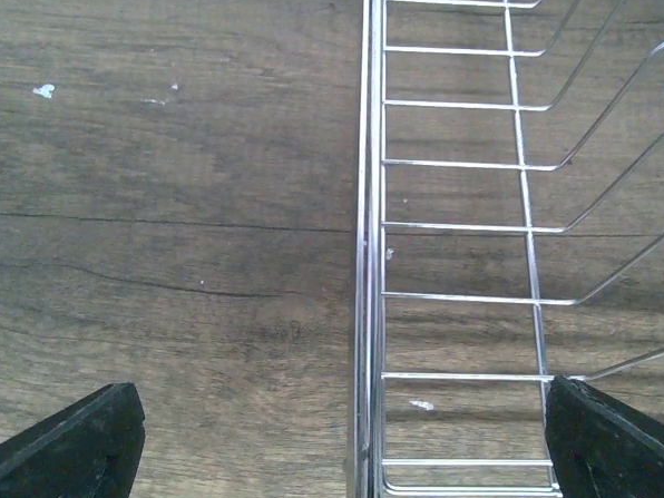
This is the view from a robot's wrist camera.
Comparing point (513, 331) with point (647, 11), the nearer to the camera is point (513, 331).
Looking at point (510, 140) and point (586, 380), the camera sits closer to point (586, 380).
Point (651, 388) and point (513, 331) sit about 0.07 metres from each other.
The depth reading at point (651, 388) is 0.19 metres.
